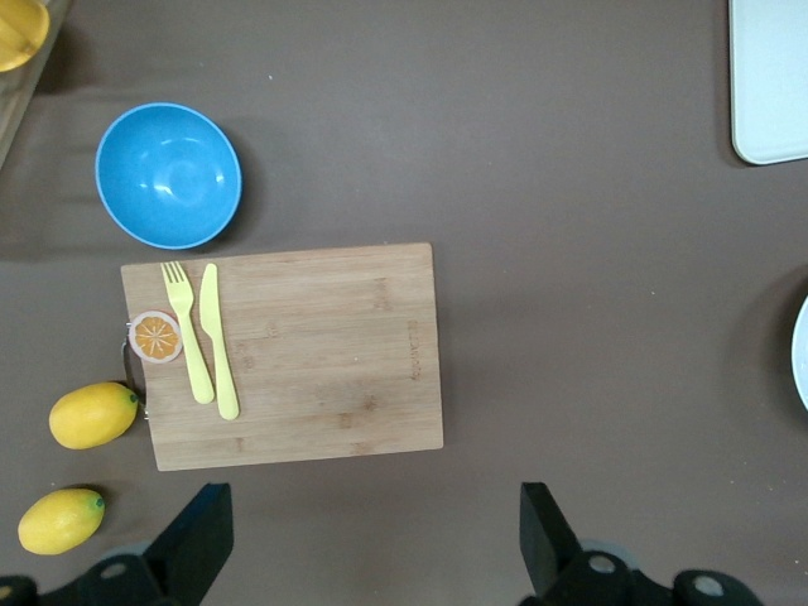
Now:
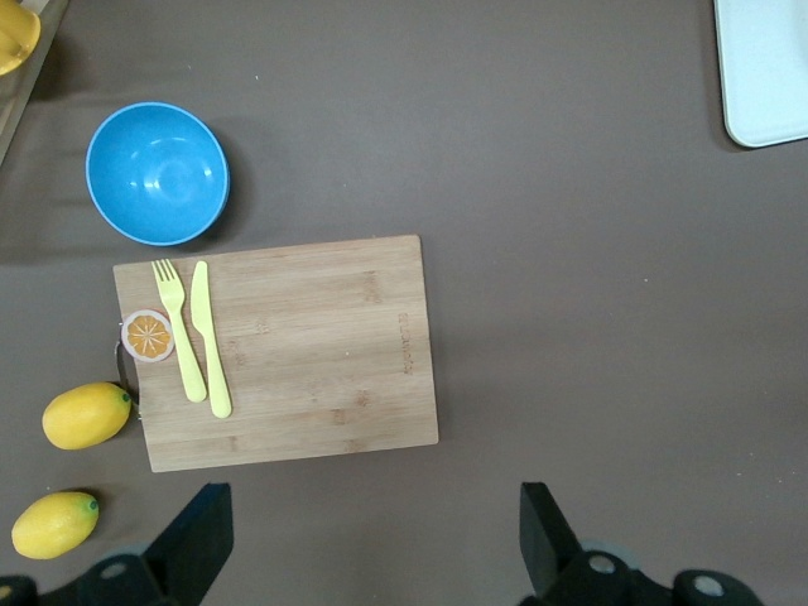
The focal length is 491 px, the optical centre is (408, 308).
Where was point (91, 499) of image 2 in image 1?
[97, 496]
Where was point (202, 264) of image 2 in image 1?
[212, 267]
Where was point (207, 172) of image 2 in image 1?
[219, 174]
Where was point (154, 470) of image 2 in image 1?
[160, 469]
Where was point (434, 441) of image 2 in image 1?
[439, 445]
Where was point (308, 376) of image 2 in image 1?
[316, 380]
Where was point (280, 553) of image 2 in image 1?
[284, 550]
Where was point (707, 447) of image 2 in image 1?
[703, 456]
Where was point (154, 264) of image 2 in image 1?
[163, 265]
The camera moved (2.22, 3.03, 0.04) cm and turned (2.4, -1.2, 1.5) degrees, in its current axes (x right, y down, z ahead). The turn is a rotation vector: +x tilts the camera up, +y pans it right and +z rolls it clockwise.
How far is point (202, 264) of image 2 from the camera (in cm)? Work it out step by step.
Match in image 1: (212, 267)
Lens distortion: small
Without the rotation = (212, 267) rotated by (-2.4, 1.2, -1.5) degrees = (224, 293)
Disparity in y = 293 - 264 = 29 px
Pixels from centre = 293 - 308 = -15 px
Depth = (focal length * move down - pixels from centre * move ahead) / disparity = (491 * 3.03 - (-15) * 0.04) / 29 = (1487.73 - (-0.6)) / 29 = 1488.33 / 29 = 51.3 cm
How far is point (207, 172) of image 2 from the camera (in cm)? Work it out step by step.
Match in image 1: (219, 174)
Lens distortion: small
Without the rotation = (219, 174) rotated by (-2.4, 1.2, -1.5) degrees = (229, 202)
Disparity in y = 202 - 172 = 30 px
Pixels from centre = 202 - 308 = -106 px
Depth = (focal length * move down - pixels from centre * move ahead) / disparity = (491 * 3.03 - (-106) * 0.04) / 30 = (1487.73 - (-4.24)) / 30 = 1491.97 / 30 = 49.7 cm
